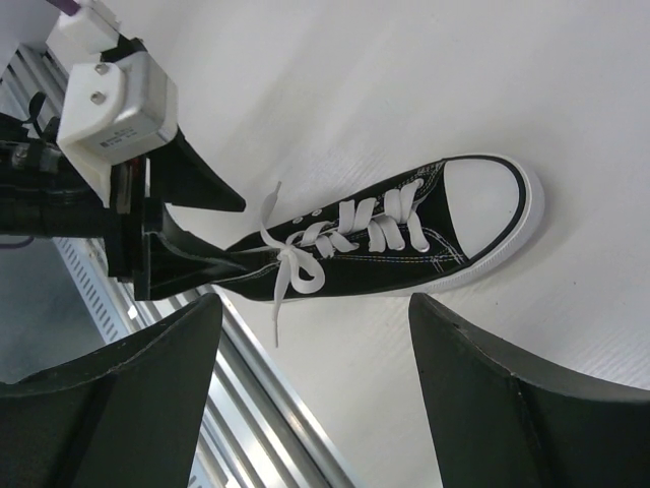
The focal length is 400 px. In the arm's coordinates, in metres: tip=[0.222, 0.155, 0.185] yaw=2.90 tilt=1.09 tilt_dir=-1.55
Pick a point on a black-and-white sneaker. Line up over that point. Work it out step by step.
Black-and-white sneaker: pixel (434, 226)
Going straight down, the gripper lands at: (420, 306)
Gap right in the picture ≈ 0.021 m
Gap up in the picture ≈ 0.052 m
Picture right, in the arm's axes = (cos(yaw), sin(yaw)) = (cos(2.90), sin(2.90)) = (-0.971, 0.239)
Picture up, in the arm's axes = (-sin(yaw), cos(yaw)) = (-0.239, -0.971)
Move = gap right × picture right + gap up × picture up = 0.021 × (-0.971, 0.239) + 0.052 × (-0.239, -0.971) = (-0.033, -0.045) m
Target = tip + move = (0.222, 0.155) + (-0.033, -0.045) = (0.189, 0.110) m
Length of the move = √((-0.033)² + (-0.045)²) = 0.056 m
Lined up already (within 0.02 m)? 0.056 ≥ 0.02, so no
